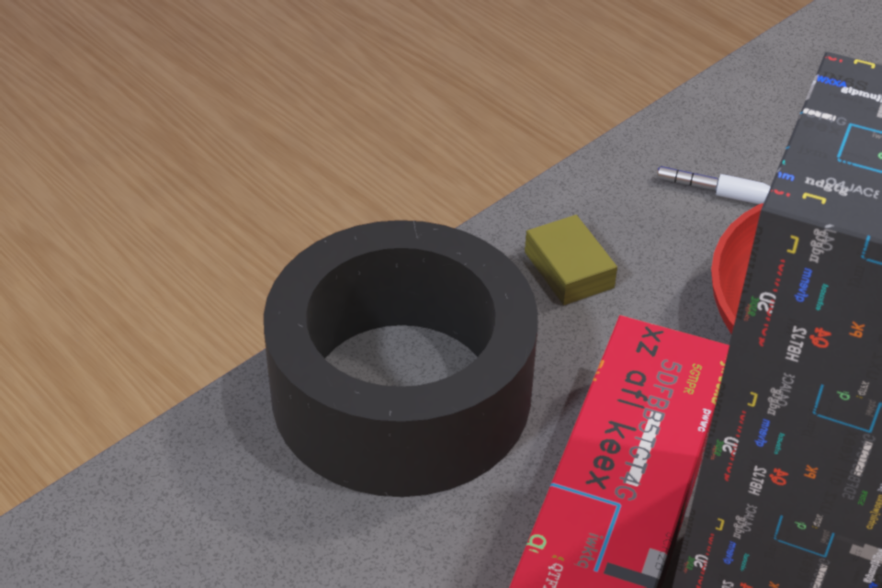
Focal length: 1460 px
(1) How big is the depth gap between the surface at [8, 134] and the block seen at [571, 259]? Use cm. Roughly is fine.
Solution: 146 cm
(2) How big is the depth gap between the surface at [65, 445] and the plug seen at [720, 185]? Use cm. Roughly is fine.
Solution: 103 cm
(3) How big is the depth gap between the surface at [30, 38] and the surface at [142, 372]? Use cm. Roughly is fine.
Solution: 47 cm
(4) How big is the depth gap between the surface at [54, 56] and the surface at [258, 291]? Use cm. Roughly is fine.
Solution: 34 cm
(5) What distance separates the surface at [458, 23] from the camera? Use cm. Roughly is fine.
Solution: 232 cm
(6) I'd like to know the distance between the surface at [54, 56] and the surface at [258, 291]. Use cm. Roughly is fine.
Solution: 61 cm
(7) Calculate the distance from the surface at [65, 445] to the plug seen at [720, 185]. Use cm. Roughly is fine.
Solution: 120 cm
